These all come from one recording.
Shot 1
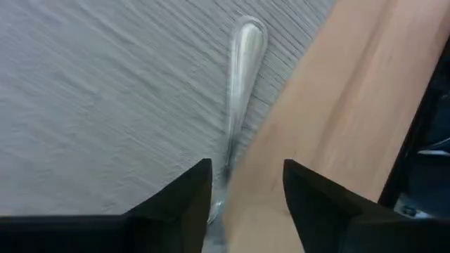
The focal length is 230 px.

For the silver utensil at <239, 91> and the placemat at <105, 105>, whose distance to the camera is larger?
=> The silver utensil sits farther back.
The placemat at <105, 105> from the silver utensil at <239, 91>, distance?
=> Around 2.8 inches.
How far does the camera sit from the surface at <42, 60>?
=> It's roughly 4.1 inches from the lens.
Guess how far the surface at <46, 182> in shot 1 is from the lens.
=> Roughly 4.3 inches.
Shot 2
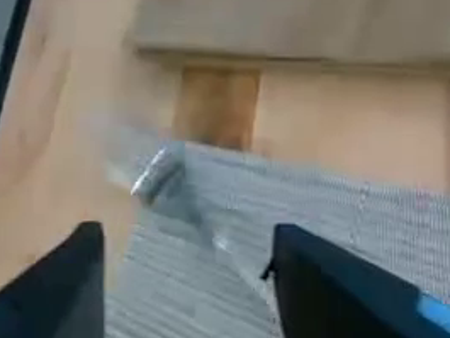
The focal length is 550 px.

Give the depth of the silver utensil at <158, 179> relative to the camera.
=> About 10.3 inches.
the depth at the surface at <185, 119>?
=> Somewhere near 10.4 inches.
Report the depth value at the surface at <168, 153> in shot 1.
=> It's about 5.0 inches away.
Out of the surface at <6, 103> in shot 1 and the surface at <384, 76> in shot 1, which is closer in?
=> The surface at <6, 103> in shot 1 is closer.
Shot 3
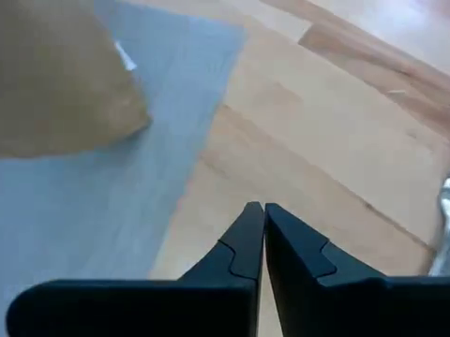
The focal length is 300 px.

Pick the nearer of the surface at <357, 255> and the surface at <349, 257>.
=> The closer one is the surface at <349, 257>.
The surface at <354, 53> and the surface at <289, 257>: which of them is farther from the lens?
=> Farther: the surface at <354, 53>
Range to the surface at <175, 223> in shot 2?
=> The camera is 9.8 inches from the surface at <175, 223> in shot 2.
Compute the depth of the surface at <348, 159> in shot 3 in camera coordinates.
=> I'd estimate 10.2 inches.
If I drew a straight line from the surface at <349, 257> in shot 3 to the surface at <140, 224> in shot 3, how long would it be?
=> About 9.3 inches, straight-line.
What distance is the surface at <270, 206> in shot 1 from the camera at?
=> It's roughly 5.9 inches from the lens.
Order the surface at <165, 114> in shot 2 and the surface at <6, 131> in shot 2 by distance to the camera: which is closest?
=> That's the surface at <165, 114> in shot 2.
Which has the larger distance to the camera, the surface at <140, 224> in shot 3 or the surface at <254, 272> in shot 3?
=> the surface at <140, 224> in shot 3
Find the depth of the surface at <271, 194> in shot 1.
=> That's 5.9 inches.
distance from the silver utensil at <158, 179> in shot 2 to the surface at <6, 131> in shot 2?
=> It's about 5.6 inches.
